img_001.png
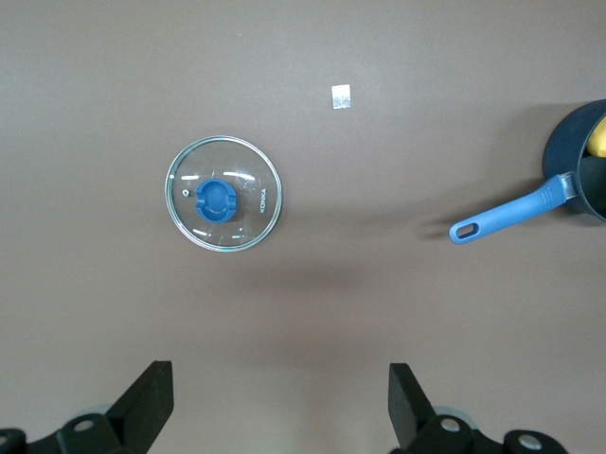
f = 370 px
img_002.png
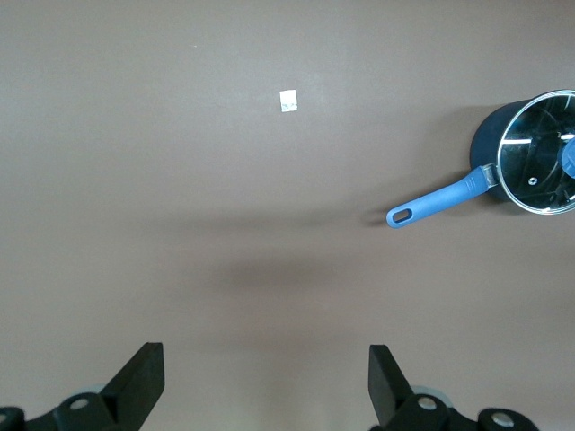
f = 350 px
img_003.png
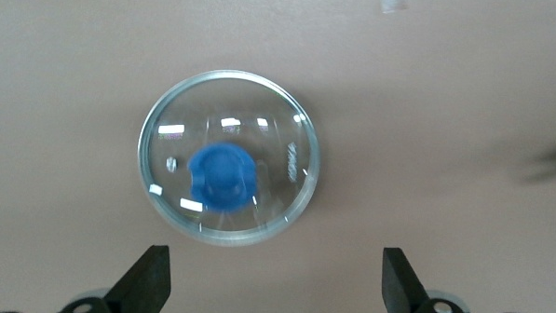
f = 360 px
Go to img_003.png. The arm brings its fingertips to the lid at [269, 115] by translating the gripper 1.9 cm left, 4.9 cm up and 18.0 cm forward.
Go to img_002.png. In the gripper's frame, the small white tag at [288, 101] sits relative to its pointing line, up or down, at 21.1 cm up.
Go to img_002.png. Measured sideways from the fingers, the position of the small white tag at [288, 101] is 0.7 cm right.
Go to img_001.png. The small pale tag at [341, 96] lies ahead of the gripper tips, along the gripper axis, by 36.4 cm.
